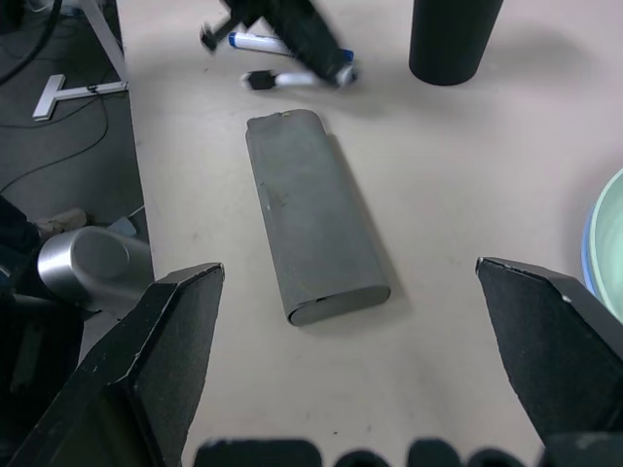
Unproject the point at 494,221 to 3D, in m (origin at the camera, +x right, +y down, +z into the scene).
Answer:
(0.120, -0.009, 0.243)

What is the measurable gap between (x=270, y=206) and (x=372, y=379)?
118mm

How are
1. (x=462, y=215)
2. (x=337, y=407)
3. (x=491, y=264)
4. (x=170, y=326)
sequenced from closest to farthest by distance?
(x=170, y=326), (x=491, y=264), (x=337, y=407), (x=462, y=215)

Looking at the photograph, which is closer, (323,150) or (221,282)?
(221,282)

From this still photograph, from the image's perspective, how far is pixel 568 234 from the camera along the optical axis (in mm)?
233

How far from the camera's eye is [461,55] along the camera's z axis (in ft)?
0.96

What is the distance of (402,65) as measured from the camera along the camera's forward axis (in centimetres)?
33.9

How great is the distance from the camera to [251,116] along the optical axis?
322 mm

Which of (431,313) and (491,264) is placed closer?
(491,264)

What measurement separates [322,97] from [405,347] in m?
0.22

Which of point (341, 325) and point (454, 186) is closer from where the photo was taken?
point (341, 325)

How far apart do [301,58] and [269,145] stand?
8.0 cm

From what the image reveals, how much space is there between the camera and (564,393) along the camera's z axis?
0.07m

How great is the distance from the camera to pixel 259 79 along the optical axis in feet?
1.10

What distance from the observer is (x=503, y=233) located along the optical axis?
23.7 centimetres

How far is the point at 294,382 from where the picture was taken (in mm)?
204

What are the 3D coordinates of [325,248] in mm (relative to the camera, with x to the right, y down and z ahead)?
(11, 8, 225)

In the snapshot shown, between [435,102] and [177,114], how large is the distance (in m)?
0.22

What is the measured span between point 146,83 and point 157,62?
0.107 feet

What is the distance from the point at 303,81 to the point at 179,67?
130mm

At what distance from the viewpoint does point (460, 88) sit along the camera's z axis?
31.5cm

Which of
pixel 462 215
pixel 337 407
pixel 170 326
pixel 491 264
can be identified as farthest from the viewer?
pixel 462 215

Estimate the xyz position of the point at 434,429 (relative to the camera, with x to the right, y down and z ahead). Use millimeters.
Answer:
(62, 94, 185)
